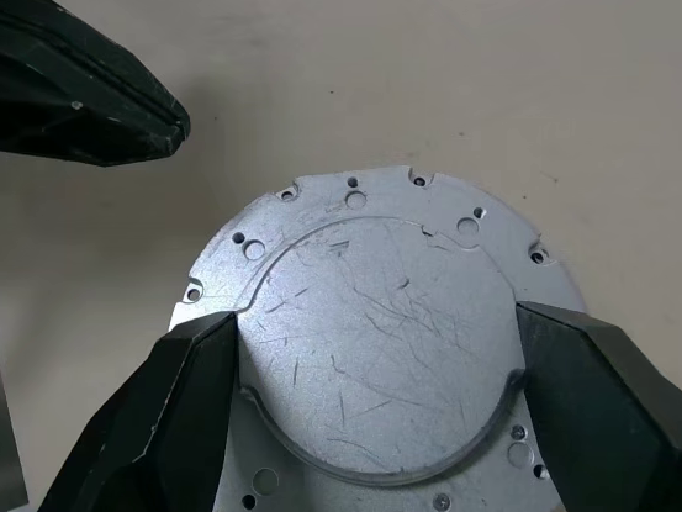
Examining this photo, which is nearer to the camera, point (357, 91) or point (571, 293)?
point (571, 293)

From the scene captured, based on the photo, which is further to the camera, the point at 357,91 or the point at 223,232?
the point at 357,91

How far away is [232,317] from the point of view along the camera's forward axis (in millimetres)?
96

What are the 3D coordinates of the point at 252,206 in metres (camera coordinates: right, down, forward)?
(-0.020, -0.011, 0.108)

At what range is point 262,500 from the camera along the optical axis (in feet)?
0.287

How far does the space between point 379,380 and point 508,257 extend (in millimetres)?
38

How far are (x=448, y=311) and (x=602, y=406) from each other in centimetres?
3.2

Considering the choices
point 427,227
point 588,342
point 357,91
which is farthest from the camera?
point 357,91

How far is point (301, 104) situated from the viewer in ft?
0.543

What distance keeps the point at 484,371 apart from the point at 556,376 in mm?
13

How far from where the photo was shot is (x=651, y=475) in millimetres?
62

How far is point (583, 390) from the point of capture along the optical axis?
0.248ft

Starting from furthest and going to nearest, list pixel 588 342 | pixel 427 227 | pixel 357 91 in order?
1. pixel 357 91
2. pixel 427 227
3. pixel 588 342

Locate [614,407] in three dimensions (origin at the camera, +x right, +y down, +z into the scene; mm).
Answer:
(38, 21, 68)

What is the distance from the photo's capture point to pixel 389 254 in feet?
0.329

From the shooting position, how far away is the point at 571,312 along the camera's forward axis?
0.089 meters

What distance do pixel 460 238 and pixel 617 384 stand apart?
4.3 centimetres

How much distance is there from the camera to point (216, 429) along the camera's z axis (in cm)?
8.2

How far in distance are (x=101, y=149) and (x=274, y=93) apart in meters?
0.079

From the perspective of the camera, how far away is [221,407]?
0.086 meters

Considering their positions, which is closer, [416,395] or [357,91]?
[416,395]

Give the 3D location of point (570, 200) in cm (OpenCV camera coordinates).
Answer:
(7.1, -1.7, 15.3)
